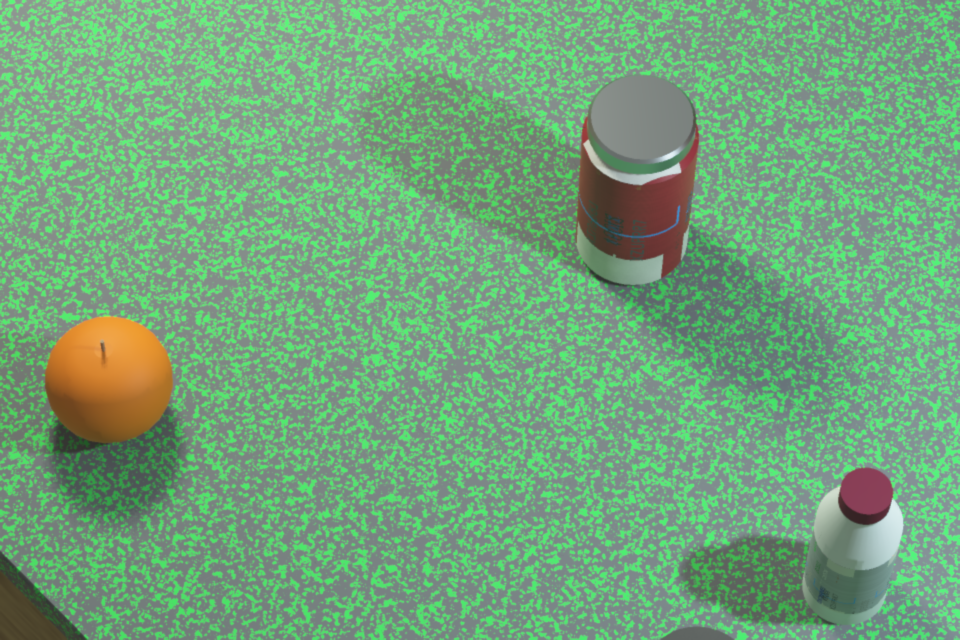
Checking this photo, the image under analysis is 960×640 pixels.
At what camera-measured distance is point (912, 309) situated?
2023mm

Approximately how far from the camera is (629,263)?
6.570ft

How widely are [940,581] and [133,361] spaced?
1.639 feet

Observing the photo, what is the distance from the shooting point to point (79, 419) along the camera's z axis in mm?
1924

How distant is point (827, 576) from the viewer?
1.868m

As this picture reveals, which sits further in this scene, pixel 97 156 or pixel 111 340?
pixel 97 156

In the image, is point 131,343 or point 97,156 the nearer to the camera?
point 131,343

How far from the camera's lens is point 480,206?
206.0 cm

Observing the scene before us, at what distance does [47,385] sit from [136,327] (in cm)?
6.4

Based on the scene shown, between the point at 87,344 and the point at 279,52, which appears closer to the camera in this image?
the point at 87,344

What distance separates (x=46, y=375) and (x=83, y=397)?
0.119 feet

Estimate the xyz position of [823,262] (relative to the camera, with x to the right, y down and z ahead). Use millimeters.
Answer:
(218, -36, 2040)

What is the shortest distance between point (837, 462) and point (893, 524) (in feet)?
0.442

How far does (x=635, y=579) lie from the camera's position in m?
1.924

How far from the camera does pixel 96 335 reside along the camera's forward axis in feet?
6.323

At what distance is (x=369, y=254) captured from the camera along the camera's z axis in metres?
2.041

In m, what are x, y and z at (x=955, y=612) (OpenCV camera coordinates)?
(0.283, 0.174, 1.914)

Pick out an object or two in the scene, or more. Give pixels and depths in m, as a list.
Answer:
- jar (636, 179): 1.925 m
